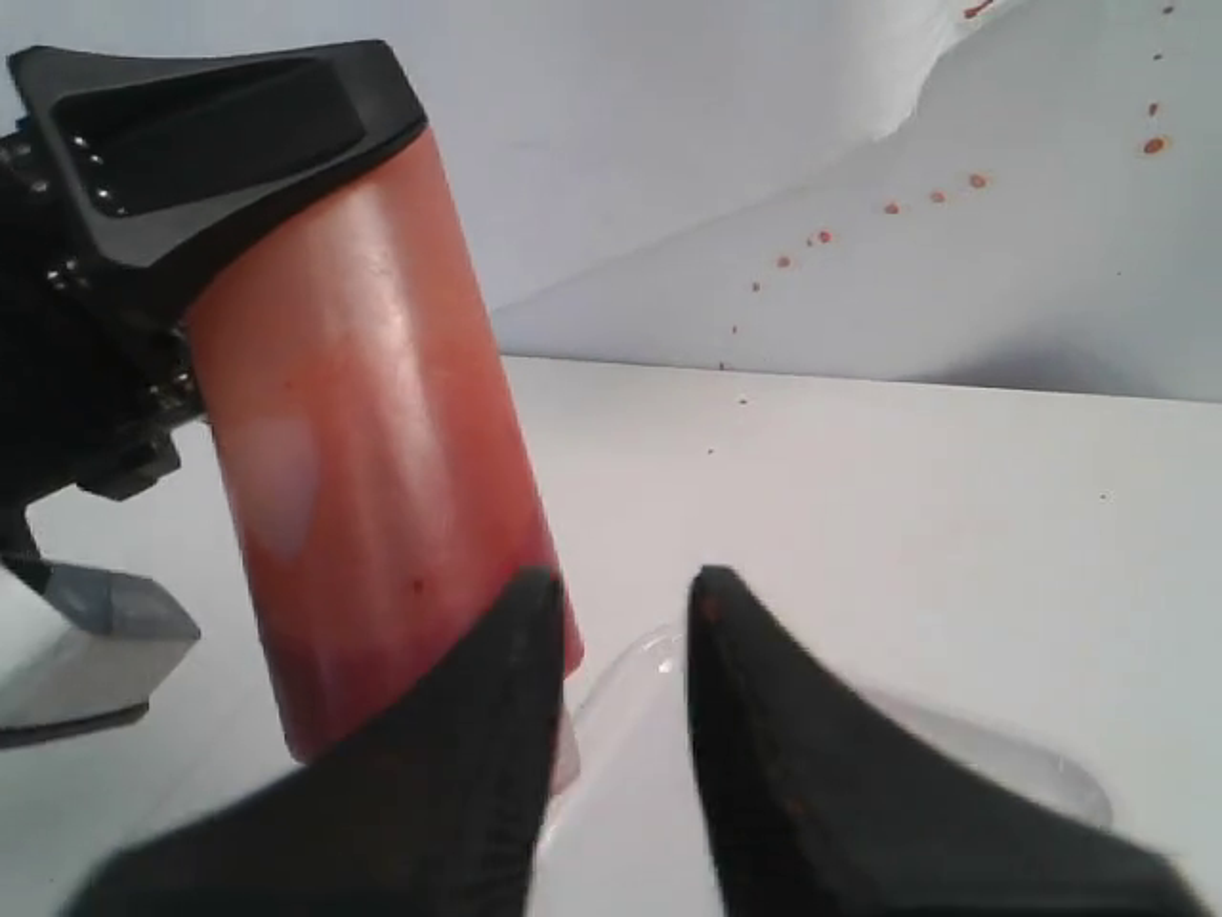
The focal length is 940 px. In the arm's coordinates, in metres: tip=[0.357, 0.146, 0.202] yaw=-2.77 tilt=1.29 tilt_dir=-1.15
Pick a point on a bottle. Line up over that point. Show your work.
Bottle: at (373, 459)
Spot straight below the gripper: below the image
Error right in the image ≈ -0.045 m
Error up in the image ≈ 0.058 m
Image right, in the arm's axes = (cos(yaw), sin(yaw)) = (cos(-2.77), sin(-2.77)) = (-0.932, -0.363)
Image up, in the arm's axes = (-sin(yaw), cos(yaw)) = (0.363, -0.932)
Move = error right × image right + error up × image up = -0.045 × (-0.932, -0.363) + 0.058 × (0.363, -0.932) = (0.063, -0.038) m
Target = tip + move = (0.357, 0.146) + (0.063, -0.038) = (0.420, 0.108) m
Distance to move = √(0.063² + (-0.038)²) = 0.074 m
Lined up before moving (within 0.02 m)? 0.074 ≥ 0.02, so no
